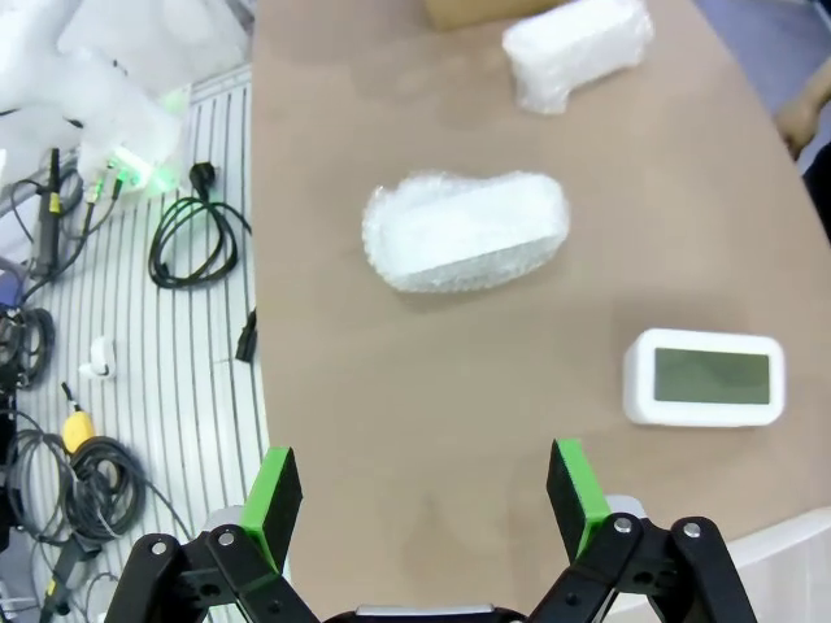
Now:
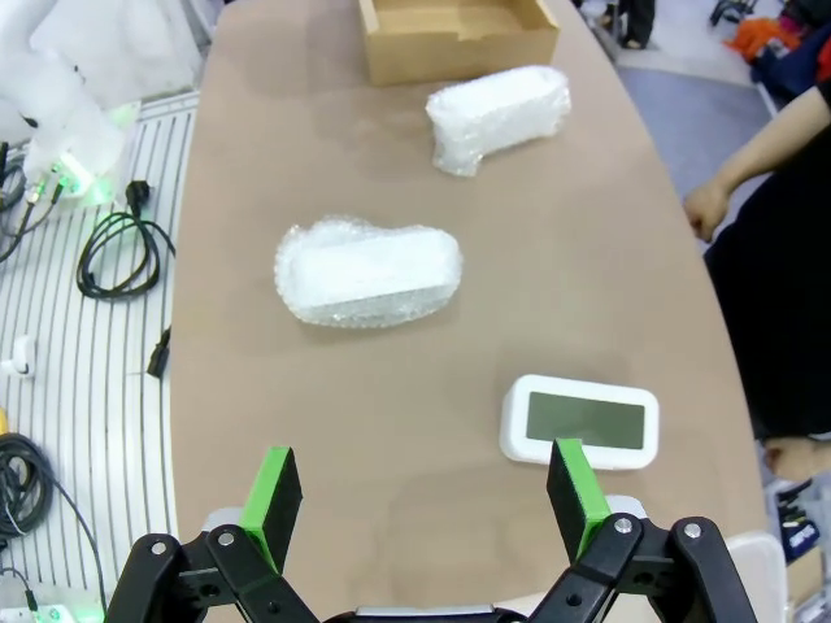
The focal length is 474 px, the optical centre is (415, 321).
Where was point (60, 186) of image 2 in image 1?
[119, 181]
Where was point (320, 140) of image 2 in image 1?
[390, 94]
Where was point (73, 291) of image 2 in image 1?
[147, 284]
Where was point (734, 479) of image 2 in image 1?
out of view
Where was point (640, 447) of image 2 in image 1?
[767, 401]
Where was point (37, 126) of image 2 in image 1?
[82, 126]
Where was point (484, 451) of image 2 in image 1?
[606, 414]
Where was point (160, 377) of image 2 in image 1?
[250, 361]
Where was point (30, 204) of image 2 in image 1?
[90, 204]
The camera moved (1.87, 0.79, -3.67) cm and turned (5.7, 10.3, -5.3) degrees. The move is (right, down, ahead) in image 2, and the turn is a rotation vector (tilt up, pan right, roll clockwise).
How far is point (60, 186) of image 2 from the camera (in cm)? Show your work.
In image 1: (119, 181)
Lens distortion: too large to triangulate
Estimated depth ≈ 59.7 cm
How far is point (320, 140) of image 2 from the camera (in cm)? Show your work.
In image 1: (390, 94)
Lens distortion: too large to triangulate
Estimated depth ≈ 52.6 cm
